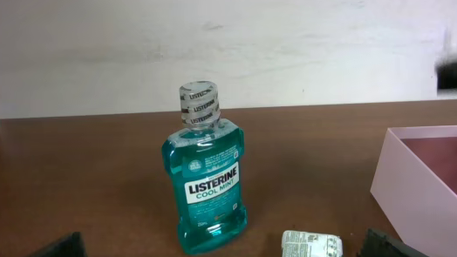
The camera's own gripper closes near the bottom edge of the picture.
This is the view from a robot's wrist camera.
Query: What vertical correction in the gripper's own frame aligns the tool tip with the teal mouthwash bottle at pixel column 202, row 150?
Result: 36 millimetres down
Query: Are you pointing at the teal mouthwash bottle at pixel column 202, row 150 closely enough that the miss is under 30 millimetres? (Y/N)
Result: N
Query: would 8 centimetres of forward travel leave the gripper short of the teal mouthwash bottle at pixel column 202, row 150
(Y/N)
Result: Y
